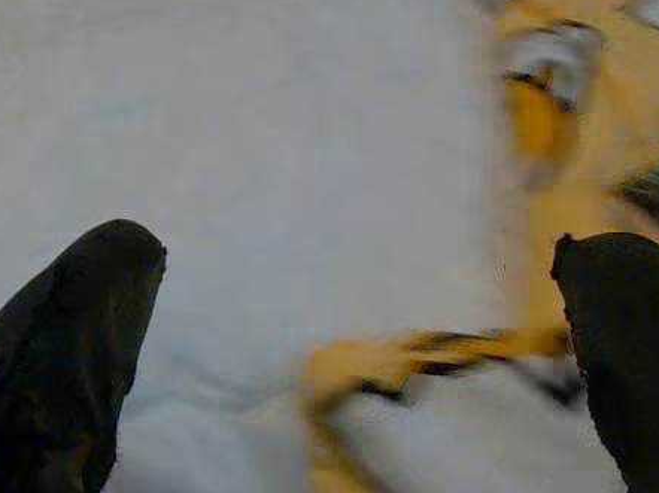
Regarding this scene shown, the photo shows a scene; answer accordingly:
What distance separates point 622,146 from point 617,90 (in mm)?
42

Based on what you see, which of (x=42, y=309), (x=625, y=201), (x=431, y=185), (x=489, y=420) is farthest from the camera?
(x=431, y=185)

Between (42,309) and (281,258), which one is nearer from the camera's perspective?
(42,309)

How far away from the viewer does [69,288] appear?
0.251 ft

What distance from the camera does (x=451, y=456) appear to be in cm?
21.7

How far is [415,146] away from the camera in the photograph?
0.35 meters

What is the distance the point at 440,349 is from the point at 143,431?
5.14 inches

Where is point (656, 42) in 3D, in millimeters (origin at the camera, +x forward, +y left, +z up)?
(351, -193, 120)

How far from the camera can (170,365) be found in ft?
0.90

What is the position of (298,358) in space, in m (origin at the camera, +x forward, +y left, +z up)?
(0.271, 0.014, -0.049)

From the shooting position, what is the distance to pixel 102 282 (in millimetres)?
83

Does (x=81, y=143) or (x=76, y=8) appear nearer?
(x=81, y=143)

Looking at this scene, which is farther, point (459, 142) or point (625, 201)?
point (459, 142)

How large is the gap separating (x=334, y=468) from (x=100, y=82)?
0.999 ft

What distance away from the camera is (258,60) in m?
0.41

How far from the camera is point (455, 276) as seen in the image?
0.961 ft

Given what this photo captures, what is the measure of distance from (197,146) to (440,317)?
178 mm

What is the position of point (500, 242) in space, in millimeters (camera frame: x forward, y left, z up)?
(305, -85, 3)

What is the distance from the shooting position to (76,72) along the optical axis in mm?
412

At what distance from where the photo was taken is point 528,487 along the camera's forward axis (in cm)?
20.9

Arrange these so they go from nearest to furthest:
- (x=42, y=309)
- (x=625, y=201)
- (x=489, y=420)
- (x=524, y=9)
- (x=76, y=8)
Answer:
(x=42, y=309)
(x=489, y=420)
(x=625, y=201)
(x=524, y=9)
(x=76, y=8)

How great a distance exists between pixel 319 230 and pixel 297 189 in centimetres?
3.2

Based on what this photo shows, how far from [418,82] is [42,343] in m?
0.35
